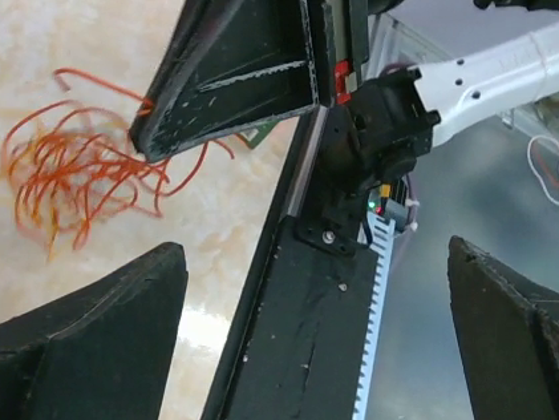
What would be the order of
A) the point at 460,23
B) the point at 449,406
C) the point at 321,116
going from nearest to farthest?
the point at 449,406 → the point at 321,116 → the point at 460,23

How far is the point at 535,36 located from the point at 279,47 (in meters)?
0.32

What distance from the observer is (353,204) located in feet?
1.84

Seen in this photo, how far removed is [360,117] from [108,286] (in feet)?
1.27

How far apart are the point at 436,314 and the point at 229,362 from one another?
0.24 metres

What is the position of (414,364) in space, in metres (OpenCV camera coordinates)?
(0.138, 0.158, 0.527)

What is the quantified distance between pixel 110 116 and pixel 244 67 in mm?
304

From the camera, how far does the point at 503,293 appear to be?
100 millimetres

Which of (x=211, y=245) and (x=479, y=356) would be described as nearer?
(x=479, y=356)

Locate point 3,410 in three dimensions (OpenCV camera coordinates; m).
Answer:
(-0.034, 0.025, 0.067)

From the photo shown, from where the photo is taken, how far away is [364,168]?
49.3cm

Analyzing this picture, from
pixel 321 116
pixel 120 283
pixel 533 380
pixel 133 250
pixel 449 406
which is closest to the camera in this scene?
pixel 533 380

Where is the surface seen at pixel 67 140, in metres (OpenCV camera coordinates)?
(-0.185, -0.061, 0.460)

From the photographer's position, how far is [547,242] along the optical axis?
0.71m

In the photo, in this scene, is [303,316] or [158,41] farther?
[158,41]

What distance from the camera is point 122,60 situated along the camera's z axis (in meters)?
0.52

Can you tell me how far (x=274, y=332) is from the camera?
0.47 m

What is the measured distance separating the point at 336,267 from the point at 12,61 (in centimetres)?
35.6

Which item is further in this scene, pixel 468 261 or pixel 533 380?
pixel 468 261

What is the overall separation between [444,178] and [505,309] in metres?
0.59

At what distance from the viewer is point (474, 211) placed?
2.174 ft

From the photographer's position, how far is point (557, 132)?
0.83 m

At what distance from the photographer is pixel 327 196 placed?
0.55 metres
